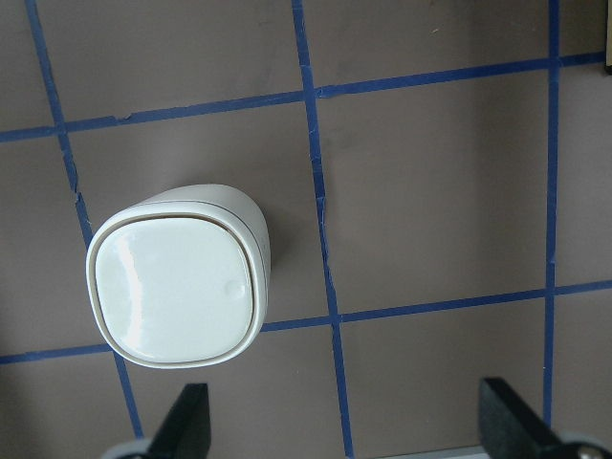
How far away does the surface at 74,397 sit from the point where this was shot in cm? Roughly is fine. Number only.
51

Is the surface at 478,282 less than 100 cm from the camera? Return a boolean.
true

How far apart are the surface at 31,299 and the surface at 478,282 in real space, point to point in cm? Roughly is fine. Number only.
48

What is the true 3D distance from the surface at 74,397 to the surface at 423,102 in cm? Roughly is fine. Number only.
50

